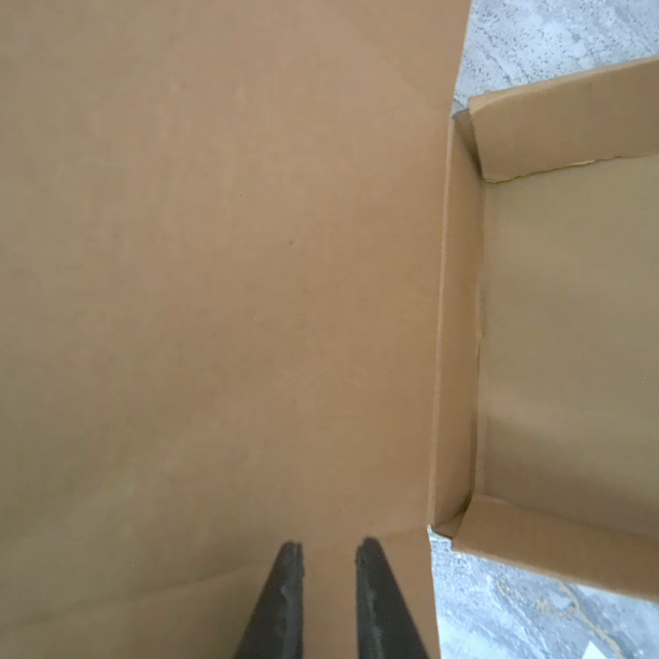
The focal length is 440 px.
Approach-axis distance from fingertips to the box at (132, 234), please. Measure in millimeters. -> 15 mm
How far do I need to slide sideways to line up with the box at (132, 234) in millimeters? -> 37 mm to the left
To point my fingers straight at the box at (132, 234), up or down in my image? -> up
